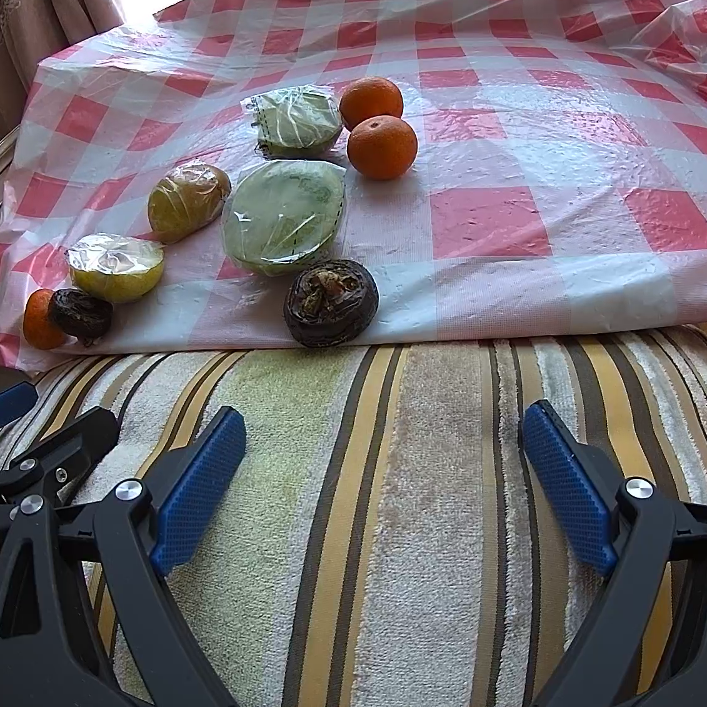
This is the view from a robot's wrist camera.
Across, is the dark round fruit bigger than 0.07 meters?
no
please estimate depth for the dark round fruit
0.145 meters, roughly.
